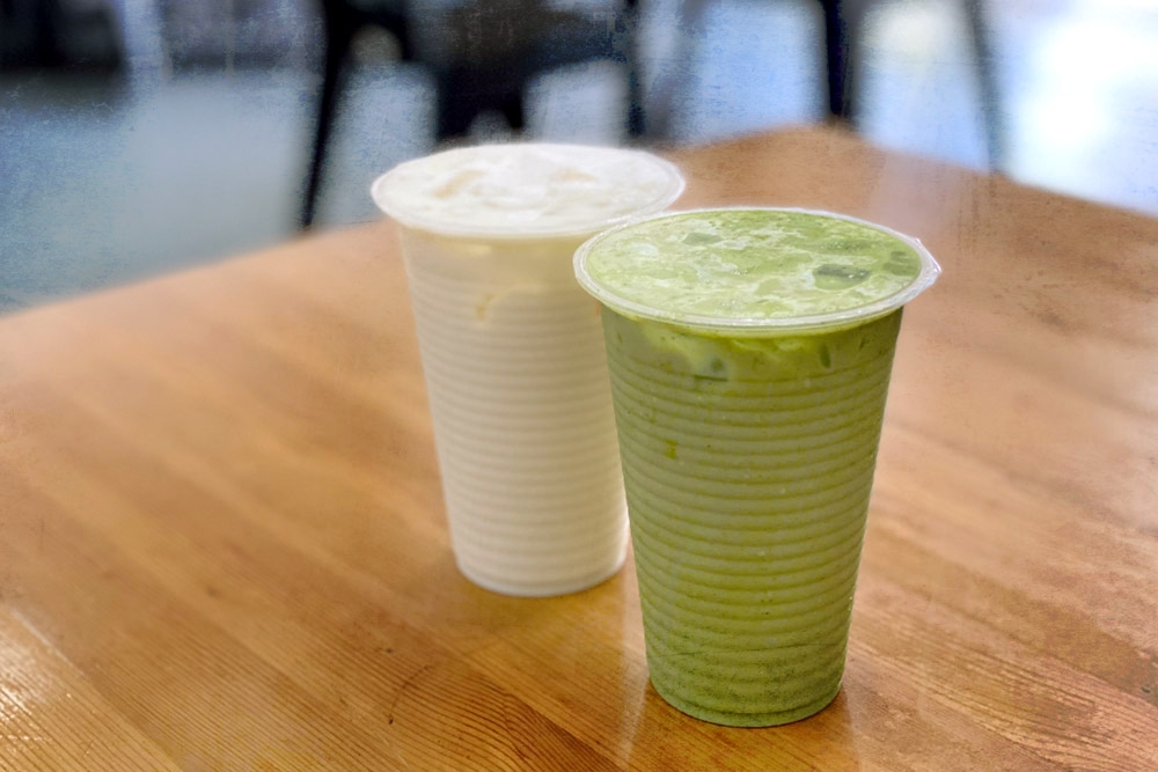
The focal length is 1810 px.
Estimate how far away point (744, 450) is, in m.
0.472
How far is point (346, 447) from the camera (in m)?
0.676
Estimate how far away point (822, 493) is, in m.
0.481
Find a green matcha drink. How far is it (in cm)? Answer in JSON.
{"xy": [749, 441], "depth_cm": 47.0}
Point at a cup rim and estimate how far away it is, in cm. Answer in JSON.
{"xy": [759, 324], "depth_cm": 44.9}
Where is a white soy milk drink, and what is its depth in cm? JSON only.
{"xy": [521, 352], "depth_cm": 54.2}
